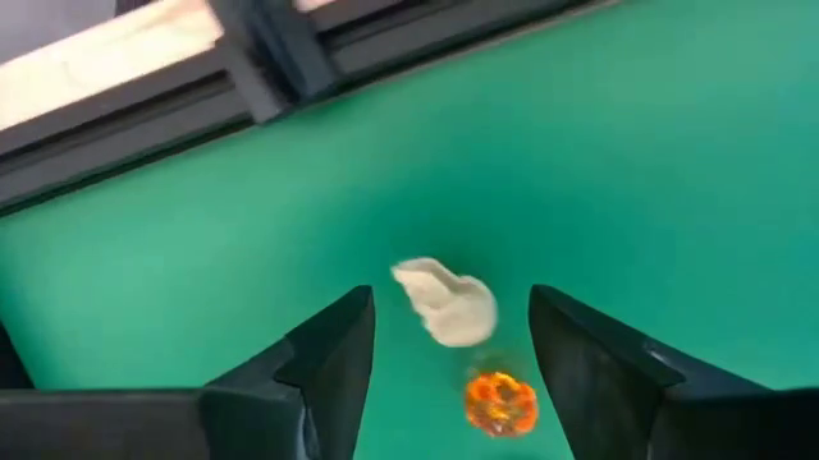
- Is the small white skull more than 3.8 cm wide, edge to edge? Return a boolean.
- false
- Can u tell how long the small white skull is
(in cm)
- 2.9 cm
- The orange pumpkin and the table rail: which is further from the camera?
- the orange pumpkin
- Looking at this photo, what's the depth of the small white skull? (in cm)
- 11.5 cm
